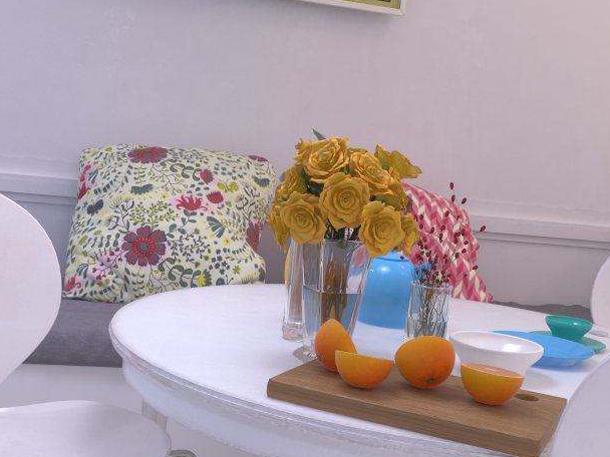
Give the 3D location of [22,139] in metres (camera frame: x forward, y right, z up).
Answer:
(2.70, -0.85, 0.27)

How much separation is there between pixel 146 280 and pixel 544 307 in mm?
1478

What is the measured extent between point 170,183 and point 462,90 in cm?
113

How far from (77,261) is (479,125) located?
1473mm

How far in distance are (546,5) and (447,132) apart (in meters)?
0.56

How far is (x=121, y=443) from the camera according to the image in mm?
1440

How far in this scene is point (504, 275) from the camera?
3190 mm

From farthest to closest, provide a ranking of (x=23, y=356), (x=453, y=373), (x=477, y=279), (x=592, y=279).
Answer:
(x=592, y=279) > (x=477, y=279) > (x=23, y=356) > (x=453, y=373)

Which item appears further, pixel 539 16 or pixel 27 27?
pixel 539 16

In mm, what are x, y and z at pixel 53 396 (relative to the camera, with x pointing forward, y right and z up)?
(2076, -592, -396)

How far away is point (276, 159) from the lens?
2.92 m

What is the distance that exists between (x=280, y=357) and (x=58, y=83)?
5.42ft

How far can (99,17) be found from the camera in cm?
272

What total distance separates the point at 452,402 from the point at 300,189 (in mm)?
390

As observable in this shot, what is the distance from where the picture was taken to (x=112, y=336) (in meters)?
1.41

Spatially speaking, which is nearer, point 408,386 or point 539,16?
point 408,386

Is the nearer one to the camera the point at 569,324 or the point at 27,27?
the point at 569,324

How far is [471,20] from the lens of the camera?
3.04 meters

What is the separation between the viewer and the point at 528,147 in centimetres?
316

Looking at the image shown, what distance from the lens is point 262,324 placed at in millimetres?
1590

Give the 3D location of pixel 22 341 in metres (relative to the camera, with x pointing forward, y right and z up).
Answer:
(1.56, -0.50, -0.20)

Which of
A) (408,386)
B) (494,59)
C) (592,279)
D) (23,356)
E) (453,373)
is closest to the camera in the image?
(408,386)

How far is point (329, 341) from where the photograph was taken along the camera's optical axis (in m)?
1.18
